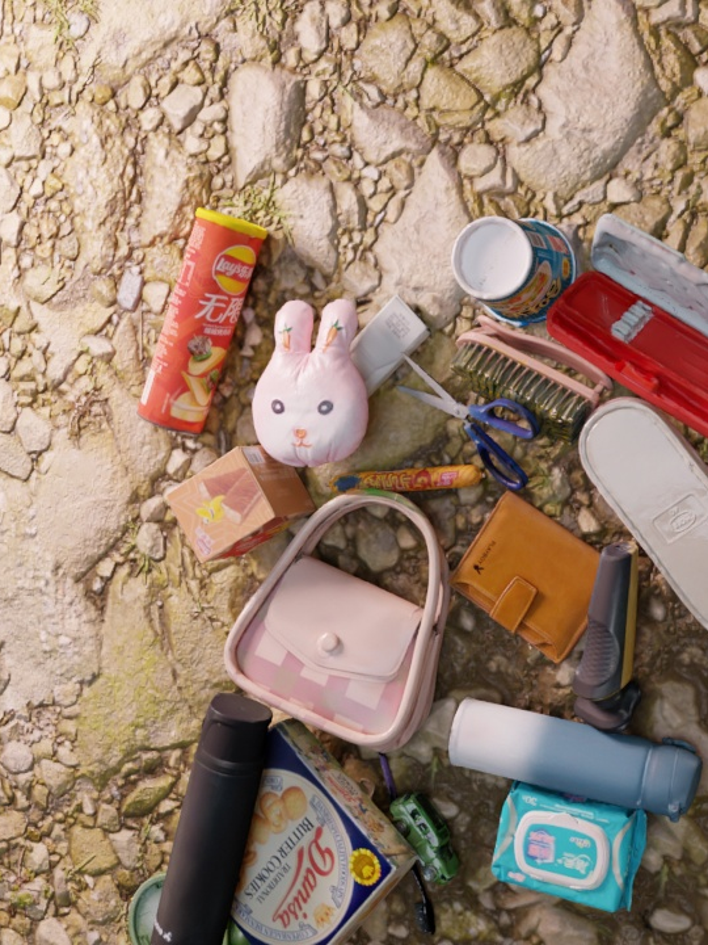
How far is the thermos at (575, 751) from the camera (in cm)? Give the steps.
Edges: (451, 729), (697, 786)
Actual span across the line of sight ~ 22.7 cm
Span in the image = sqrt((697 - 451)**2 + (786 - 729)**2) = 253 px
Focal length ~ 1200 px
Distance from the camera = focal length * actual span / span in the image = 1200 * 22.7 / 253 = 107.7 cm
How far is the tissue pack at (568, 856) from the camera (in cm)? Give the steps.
Edges: (497, 831), (640, 864)
Actual span across the line of sight ~ 13.2 cm
Span in the image = sqrt((640 - 497)**2 + (864 - 831)**2) = 147 px
Distance from the camera = focal length * actual span / span in the image = 1200 * 13.2 / 147 = 107.8 cm
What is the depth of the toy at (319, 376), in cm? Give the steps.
Edges: (302, 300), (302, 468)
Actual span across the line of sight ~ 15.7 cm
Span in the image = 468 - 300 = 168 px
Distance from the camera = focal length * actual span / span in the image = 1200 * 15.7 / 168 = 112.1 cm
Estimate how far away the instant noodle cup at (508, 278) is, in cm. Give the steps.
Edges: (453, 271), (579, 271)
Actual span across the line of sight ~ 11.0 cm
Span in the image = 579 - 453 = 126 px
Distance from the camera = focal length * actual span / span in the image = 1200 * 11.0 / 126 = 104.8 cm
